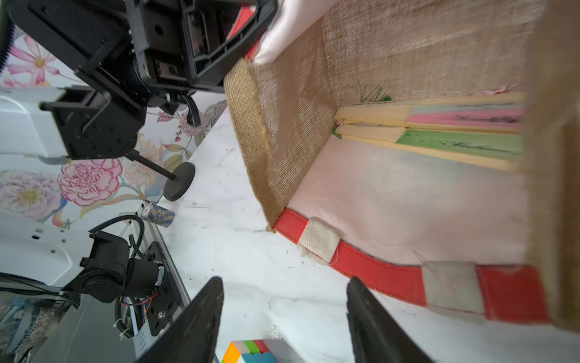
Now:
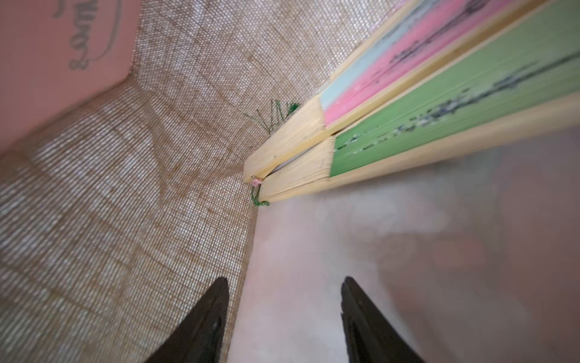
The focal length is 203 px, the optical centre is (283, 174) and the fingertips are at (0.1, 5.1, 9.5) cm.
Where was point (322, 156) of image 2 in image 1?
[395, 133]
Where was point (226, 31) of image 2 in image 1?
[390, 33]
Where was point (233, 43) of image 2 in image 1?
[388, 42]
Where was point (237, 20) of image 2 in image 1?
[401, 34]
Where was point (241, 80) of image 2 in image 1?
[374, 62]
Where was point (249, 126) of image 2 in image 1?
[353, 88]
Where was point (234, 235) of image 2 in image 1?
[317, 138]
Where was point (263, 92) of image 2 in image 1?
[378, 77]
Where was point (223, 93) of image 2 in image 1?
[358, 61]
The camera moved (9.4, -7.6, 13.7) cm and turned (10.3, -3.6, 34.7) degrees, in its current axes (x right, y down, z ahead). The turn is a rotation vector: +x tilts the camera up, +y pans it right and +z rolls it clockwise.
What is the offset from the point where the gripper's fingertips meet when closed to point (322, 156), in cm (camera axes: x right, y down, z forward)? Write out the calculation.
Same point in image 1: (395, 133)
Lens distortion: small
Corrected for the turn = (395, 133) rotated by (-10.3, 3.6, -34.7) degrees = (373, 108)
Shift in x = 373 - 322 = 51 px
Pixels from centre = 373 - 283 = 90 px
Depth = (focal length * move right - pixels from centre * move ahead) / shift = (203 * 9.4 - 90 * 13.7) / 51 = (1908.2 - 1233) / 51 = 675.2 / 51 = 13.2 cm
Right of the camera = (x - centre x) * depth / focal length = (322 - 283) * 13.2 / 203 = 2.5 cm
Down from the camera = (y - centre y) * depth / focal length = (156 - 174) * 13.2 / 203 = -1.2 cm
Offset = (right, down, depth) - fingertips = (2.5, -1.2, 13.2) - (0.1, 5.1, 9.5) = (2.4, -6.3, 3.7) cm
Between the fingers? no
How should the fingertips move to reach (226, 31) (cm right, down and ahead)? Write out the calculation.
Same point in image 1: (390, 33)
Lens distortion: small, but non-square pixels can throw off triangulation
Depth ~ 15.9 cm
Right of the camera ~ -4.5 cm
Down from the camera ~ -10.5 cm
Offset = (right, down, depth) - fingertips = (-4.5, -10.5, 15.9) - (0.1, 5.1, 9.5) = (-4.6, -15.6, 6.4) cm
Between the fingers? no
